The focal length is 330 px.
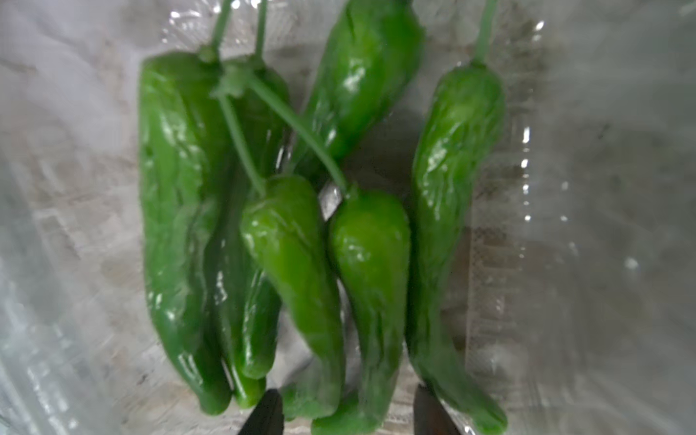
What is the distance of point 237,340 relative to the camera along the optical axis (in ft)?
0.29

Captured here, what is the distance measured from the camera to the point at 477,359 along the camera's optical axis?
106 mm

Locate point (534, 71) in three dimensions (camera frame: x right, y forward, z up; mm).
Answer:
(43, 75, 31)

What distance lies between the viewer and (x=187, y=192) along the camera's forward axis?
0.231ft

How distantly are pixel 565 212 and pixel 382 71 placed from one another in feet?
0.19

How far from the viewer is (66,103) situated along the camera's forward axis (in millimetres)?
109

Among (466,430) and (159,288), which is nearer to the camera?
(159,288)

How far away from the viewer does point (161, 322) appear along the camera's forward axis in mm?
85

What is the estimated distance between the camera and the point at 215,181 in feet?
0.23

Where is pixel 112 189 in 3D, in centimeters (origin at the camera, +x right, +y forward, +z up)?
(-8.4, 11.7, 0.9)

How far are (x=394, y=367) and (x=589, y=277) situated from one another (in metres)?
0.06

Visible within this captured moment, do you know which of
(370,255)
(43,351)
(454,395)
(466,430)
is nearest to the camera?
(370,255)

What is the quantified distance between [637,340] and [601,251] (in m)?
0.03

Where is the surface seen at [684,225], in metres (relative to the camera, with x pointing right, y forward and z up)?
(0.080, 0.078, -0.002)

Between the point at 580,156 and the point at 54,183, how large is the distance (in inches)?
6.77

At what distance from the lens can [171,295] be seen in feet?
0.27

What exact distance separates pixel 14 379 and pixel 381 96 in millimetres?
251

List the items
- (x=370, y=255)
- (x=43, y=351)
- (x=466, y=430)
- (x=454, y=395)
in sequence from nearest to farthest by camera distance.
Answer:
(x=370, y=255), (x=454, y=395), (x=466, y=430), (x=43, y=351)

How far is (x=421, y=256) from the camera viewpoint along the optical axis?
7.8cm

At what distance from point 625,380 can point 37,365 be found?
0.26 m

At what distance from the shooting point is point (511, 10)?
7.2cm

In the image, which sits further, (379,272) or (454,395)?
(454,395)

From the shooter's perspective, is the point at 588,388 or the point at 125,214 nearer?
the point at 588,388
